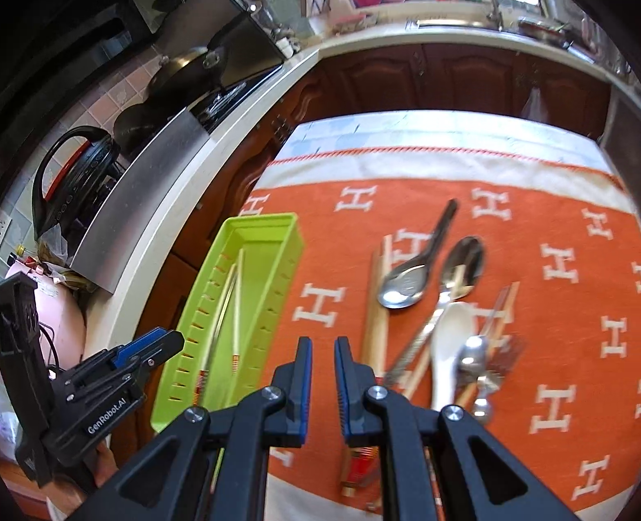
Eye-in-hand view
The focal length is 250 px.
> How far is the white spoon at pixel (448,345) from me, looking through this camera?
about 183 mm
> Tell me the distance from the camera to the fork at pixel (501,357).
about 166 mm
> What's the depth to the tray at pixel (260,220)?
about 306 mm
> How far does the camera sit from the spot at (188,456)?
about 45 mm
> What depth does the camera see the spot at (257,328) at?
about 228 mm
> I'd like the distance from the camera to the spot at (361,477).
about 154 mm
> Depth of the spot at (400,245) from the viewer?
about 263 mm
